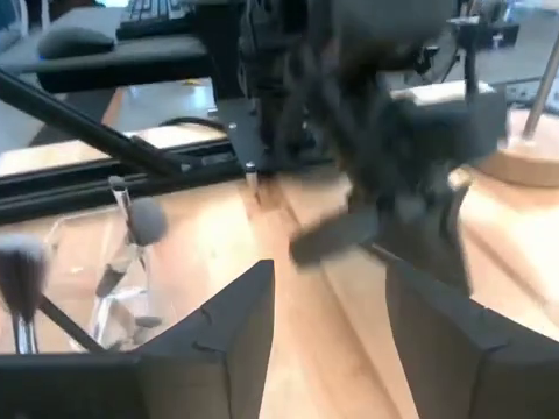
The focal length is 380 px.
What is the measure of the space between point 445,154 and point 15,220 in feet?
1.342

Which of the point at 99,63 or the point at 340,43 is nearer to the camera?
the point at 340,43

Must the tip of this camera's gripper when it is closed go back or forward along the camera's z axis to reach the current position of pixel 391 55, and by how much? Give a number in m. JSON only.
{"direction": "forward", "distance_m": 0.068}

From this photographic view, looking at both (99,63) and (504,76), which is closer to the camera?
(99,63)

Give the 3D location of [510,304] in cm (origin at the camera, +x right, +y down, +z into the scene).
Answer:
(17.4, 7.2, 27.4)

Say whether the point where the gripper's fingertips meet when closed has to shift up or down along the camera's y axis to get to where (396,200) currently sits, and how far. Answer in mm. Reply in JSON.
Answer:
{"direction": "up", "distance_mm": 24}

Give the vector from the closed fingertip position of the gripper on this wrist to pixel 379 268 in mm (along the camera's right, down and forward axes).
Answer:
(68, 30, 204)

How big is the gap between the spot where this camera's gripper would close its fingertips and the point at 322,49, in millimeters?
125

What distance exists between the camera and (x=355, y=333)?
26.5 centimetres

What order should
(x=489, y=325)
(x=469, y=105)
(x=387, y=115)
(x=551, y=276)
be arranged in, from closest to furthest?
(x=489, y=325), (x=469, y=105), (x=387, y=115), (x=551, y=276)

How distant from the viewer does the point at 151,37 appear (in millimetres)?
732

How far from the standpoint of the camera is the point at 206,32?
67.3 centimetres

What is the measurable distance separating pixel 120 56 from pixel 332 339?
2.040 feet

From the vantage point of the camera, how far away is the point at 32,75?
64.5 cm

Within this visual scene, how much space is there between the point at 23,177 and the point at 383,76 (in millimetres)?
413

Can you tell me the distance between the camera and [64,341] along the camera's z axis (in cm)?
27.7

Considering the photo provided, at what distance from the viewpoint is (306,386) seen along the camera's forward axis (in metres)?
0.237

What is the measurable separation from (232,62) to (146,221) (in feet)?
1.821

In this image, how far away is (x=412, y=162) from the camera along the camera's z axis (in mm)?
218

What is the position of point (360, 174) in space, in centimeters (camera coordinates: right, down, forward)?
(5.0, -2.2, 22.9)

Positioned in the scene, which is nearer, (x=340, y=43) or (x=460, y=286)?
(x=340, y=43)

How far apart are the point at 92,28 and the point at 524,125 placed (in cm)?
73.2

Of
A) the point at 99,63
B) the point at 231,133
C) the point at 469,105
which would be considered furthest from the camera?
the point at 99,63

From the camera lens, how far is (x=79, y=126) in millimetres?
359

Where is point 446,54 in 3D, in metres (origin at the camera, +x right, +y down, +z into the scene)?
(1.126, -1.045, 2.478)

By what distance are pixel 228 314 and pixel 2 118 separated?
3.449m

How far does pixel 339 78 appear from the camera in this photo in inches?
7.74
